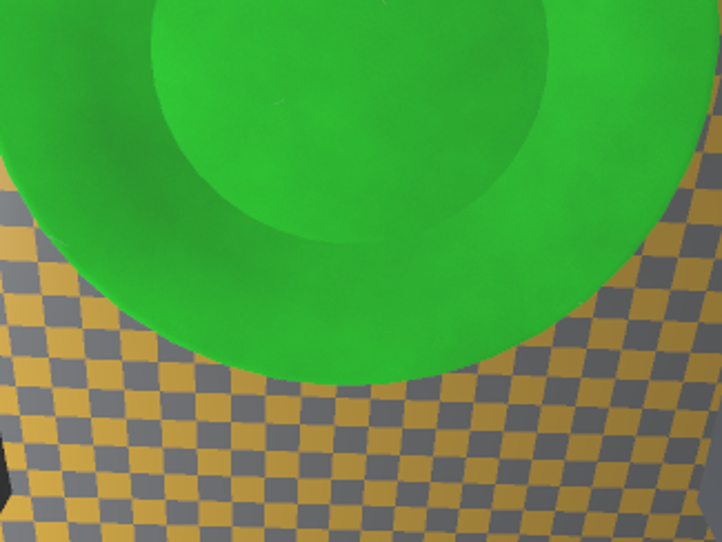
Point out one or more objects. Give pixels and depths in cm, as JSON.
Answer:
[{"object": "plate", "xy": [345, 14], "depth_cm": 25.7}]

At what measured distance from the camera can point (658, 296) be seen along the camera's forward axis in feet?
1.03

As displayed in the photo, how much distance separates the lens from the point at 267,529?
14.61 inches

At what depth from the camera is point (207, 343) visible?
297 millimetres

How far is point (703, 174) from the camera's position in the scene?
28.9cm

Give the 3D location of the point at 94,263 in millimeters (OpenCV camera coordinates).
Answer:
(-94, -3, 281)

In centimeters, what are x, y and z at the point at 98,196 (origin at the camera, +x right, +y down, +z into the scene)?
(-9.1, -2.6, 27.6)

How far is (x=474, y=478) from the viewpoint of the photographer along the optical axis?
1.175 feet

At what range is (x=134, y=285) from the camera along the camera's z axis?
28.7 cm

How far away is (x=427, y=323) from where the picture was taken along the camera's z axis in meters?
0.30

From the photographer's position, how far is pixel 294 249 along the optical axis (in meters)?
0.30
